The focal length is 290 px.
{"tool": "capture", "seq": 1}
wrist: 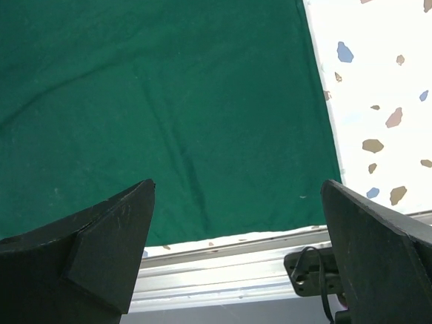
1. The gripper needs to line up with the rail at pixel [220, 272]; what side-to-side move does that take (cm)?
2.7 centimeters to the left
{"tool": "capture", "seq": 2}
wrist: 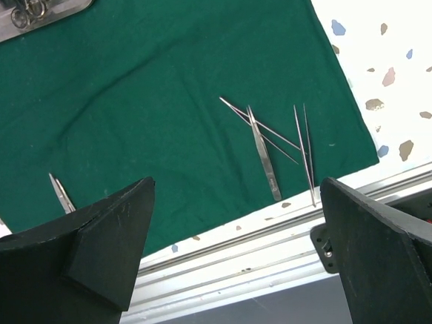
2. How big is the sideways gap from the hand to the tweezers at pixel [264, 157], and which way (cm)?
3.2 centimeters to the right
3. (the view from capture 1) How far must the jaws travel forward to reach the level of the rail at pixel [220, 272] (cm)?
roughly 5.1 centimeters
